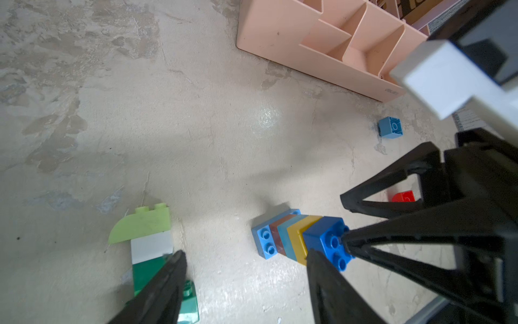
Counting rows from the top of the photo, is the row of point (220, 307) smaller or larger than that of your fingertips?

Larger.

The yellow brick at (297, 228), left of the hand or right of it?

right

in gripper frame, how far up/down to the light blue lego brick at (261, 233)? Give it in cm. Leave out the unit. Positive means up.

-8

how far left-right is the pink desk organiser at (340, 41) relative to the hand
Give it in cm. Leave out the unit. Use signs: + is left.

-13

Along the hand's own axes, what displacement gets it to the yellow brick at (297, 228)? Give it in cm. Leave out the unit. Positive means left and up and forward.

(-4, -4, 6)

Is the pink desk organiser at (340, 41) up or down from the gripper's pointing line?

up

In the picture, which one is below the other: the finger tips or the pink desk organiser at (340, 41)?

The finger tips.

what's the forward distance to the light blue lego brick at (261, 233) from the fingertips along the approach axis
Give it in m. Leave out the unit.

0.08

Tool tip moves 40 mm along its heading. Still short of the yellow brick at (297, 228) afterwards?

Yes.

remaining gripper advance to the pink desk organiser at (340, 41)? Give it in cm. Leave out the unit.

25

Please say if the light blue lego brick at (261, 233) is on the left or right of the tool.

right

